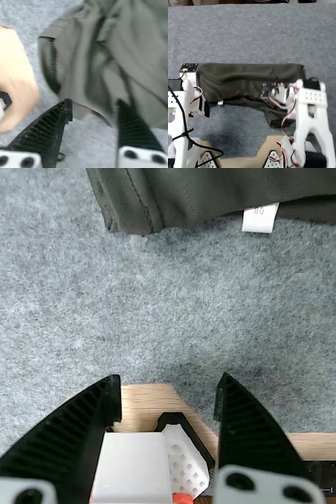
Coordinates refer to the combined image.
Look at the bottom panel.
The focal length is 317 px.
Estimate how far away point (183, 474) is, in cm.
22.9
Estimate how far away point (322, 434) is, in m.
0.232
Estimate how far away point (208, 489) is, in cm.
26.1
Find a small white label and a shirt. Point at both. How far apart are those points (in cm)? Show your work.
Small white label: pixel (259, 219), depth ≈ 15.4 cm
Shirt: pixel (196, 189), depth ≈ 14.8 cm
Gap in the image plane ≈ 3.4 cm
Depth gap = 15.4 − 14.8 = 0.6 cm
Total distance = √(gap in the image plane² + depth gap²) = √(3.4² + 0.6²) = 3.5 cm
